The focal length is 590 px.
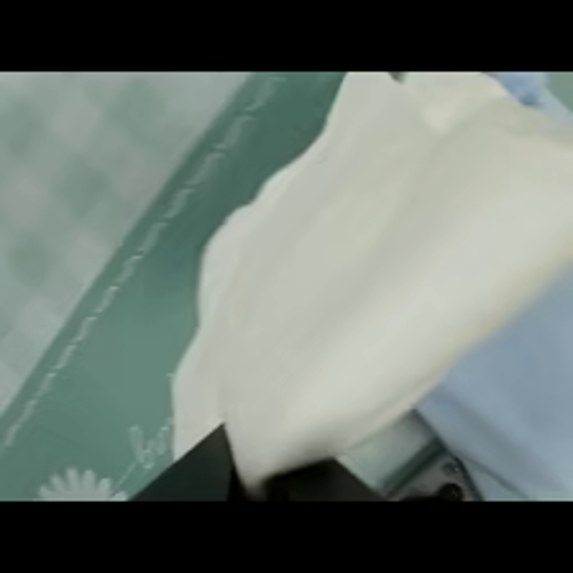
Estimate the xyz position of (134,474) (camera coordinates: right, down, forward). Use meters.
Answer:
(-0.112, 0.152, 0.571)

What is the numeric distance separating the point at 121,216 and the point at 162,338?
116mm

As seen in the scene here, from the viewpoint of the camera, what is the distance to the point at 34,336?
1.865ft

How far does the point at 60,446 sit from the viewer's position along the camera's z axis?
0.583 metres

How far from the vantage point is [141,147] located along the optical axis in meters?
0.509

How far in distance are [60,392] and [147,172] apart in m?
0.229

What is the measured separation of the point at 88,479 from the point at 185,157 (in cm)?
32.6

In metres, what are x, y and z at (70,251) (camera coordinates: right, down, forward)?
(-0.166, -0.062, 0.544)

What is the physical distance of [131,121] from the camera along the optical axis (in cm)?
50.7

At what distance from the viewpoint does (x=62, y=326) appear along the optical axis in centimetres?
56.0

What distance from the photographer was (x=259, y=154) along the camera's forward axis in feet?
1.579

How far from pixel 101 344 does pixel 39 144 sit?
19.0 cm

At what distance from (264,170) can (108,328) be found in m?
0.207

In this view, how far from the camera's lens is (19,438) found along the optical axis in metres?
0.592

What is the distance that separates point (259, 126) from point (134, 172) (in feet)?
0.389

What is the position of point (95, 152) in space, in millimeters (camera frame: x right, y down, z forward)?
(-135, -147, 520)

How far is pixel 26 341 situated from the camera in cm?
57.1

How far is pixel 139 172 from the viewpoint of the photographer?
51.3cm
